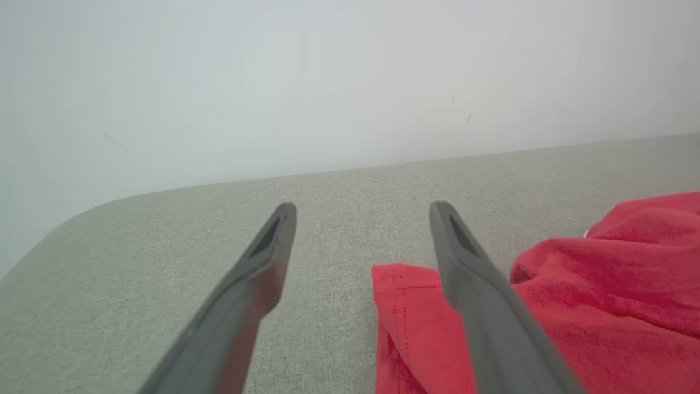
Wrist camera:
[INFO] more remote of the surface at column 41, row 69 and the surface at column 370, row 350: the surface at column 41, row 69
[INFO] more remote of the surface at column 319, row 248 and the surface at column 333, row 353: the surface at column 319, row 248
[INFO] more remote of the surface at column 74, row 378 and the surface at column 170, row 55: the surface at column 170, row 55
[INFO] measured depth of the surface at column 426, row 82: 54 cm
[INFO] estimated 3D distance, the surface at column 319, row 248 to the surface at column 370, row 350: 11 cm
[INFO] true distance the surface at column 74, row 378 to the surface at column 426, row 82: 54 cm
